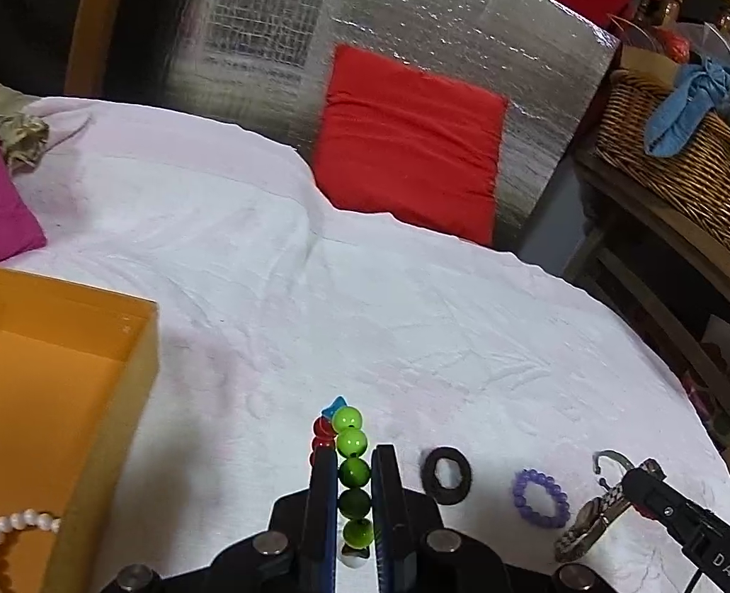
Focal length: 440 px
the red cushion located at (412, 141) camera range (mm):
840
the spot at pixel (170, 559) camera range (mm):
186
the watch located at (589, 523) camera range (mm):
228
